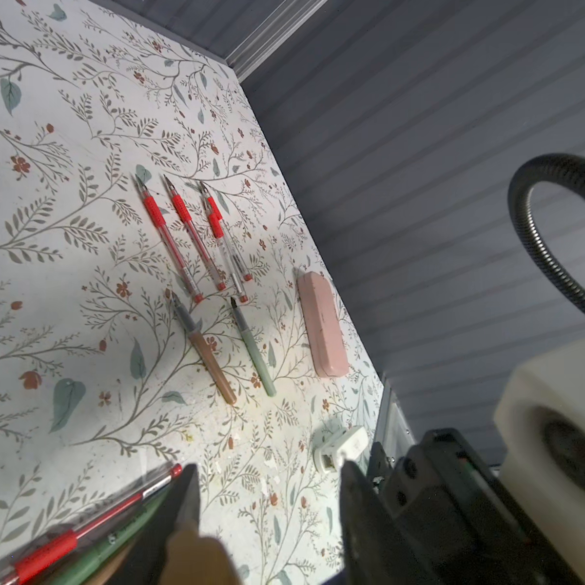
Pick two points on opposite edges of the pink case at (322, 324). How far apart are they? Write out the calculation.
True size ≈ 16.7 cm
Edges: (310, 271), (334, 377)
Size in the image = √((334 - 310)² + (377 - 271)²) = 109 px
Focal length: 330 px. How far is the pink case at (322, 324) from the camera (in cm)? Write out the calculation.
Depth = focal length · true size / size in the image = 330 · 16.7 / 109 = 50.6 cm
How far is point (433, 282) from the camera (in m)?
0.682
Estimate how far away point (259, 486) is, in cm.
33.5
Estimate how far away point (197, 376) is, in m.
0.317
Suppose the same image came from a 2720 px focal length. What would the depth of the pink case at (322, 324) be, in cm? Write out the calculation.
Depth = focal length · true size / size in the image = 2720 · 16.7 / 109 = 416.7 cm
